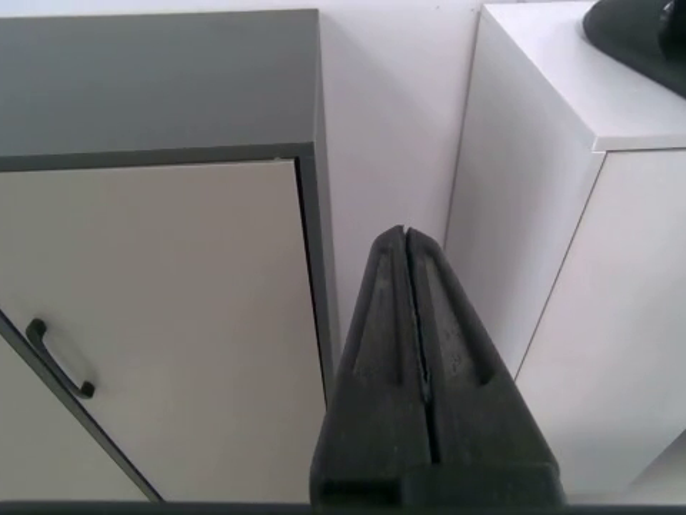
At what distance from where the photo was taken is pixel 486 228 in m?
0.47

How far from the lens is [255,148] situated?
0.28 meters

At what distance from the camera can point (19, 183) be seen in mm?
284

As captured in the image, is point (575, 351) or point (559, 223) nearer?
point (559, 223)

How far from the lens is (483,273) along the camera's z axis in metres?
0.49

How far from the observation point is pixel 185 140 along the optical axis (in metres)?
0.28

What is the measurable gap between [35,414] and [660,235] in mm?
553

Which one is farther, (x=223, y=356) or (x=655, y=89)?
(x=223, y=356)

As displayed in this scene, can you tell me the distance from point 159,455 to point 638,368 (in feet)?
1.65

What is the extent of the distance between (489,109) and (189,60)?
271 millimetres

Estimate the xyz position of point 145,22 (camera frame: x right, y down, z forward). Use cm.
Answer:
(-17.9, -21.3, 43.3)

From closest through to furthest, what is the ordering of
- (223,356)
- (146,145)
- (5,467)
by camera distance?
(146,145)
(223,356)
(5,467)

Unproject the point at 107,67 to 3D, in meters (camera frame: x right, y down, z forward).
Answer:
(-0.177, -0.143, 0.361)

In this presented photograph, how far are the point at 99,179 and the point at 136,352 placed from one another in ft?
0.55

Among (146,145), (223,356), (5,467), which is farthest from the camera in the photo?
(5,467)

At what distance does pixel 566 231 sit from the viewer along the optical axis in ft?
1.03

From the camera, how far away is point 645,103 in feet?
0.97

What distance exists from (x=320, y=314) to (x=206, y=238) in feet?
0.36

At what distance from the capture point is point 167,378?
0.42 metres

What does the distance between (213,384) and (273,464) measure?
175mm

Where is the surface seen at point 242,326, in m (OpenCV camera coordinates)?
(-0.080, 0.056, 0.378)

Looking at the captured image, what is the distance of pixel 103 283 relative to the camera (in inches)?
13.33
